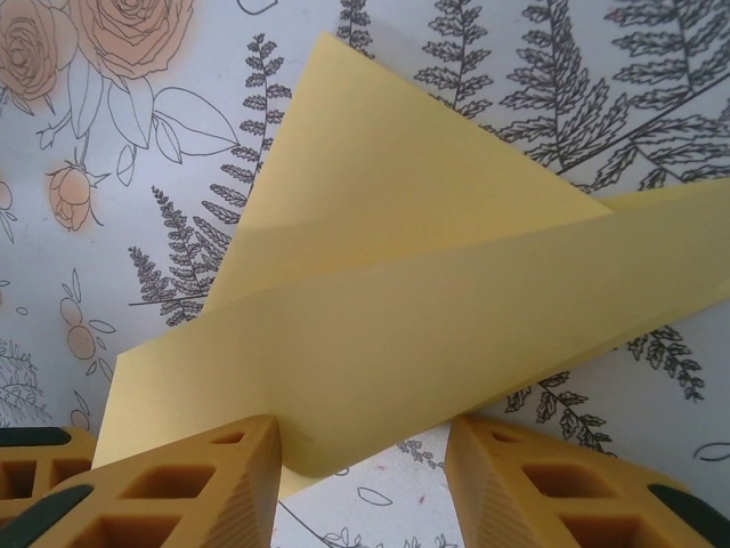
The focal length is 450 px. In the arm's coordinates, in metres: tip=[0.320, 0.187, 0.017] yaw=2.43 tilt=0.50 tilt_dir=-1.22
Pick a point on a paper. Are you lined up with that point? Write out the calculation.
Paper: pixel (321, 320)
Spot straight below the gripper: (368, 437)
Gap right in the image ≈ -0.010 m
Gap up in the image ≈ 0.025 m
Image right, in the arm's axes = (cos(yaw), sin(yaw)) = (cos(2.43), sin(2.43)) = (-0.757, 0.653)
Image up, in the arm's axes = (-sin(yaw), cos(yaw)) = (-0.653, -0.757)
Move = gap right × image right + gap up × image up = -0.010 × (-0.757, 0.653) + 0.025 × (-0.653, -0.757) = (-0.009, -0.025) m
Target = tip + move = (0.320, 0.187) + (-0.009, -0.025) = (0.311, 0.162) m
Distance to move = √((-0.009)² + (-0.025)²) = 0.027 m
Lined up (within 0.02 m)? 0.027 ≥ 0.02, so no
